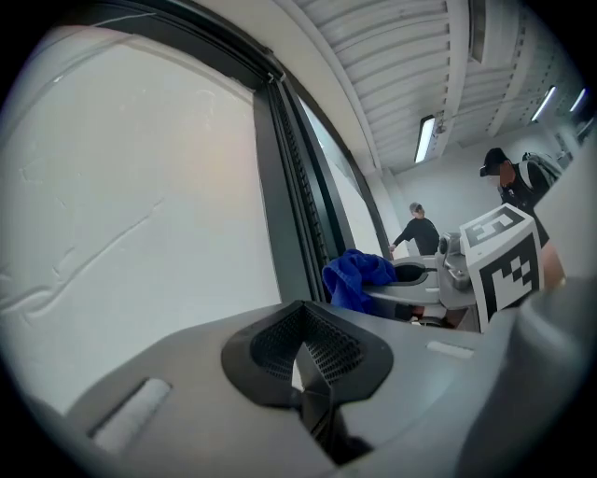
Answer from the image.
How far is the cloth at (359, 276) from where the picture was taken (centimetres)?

12.2 centimetres.

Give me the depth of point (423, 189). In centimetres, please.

244.5 centimetres.

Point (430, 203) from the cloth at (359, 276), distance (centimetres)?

357.3 centimetres.

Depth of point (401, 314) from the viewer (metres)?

0.101 metres.

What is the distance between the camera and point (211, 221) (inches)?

5.9 inches.

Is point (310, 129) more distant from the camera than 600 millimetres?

No.

